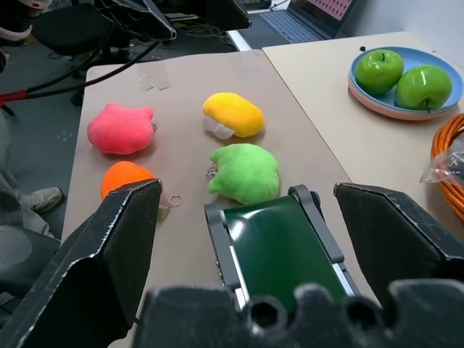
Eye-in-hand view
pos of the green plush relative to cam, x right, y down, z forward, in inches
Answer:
(1.0, 0.2, 13.7)
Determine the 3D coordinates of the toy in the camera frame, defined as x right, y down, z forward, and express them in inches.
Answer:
(-5.9, -2.4, 16.0)
